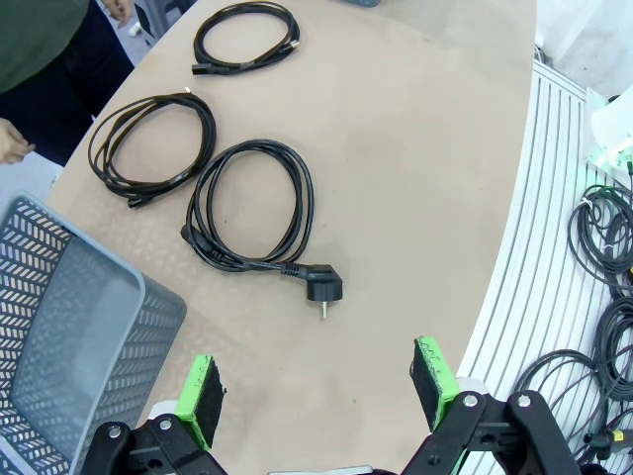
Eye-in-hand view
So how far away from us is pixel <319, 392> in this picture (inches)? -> 14in
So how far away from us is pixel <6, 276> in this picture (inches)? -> 12in
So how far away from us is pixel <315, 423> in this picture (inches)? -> 14in
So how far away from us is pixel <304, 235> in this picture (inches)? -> 16in
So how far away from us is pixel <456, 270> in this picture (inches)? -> 16in
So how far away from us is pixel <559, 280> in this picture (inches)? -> 21in
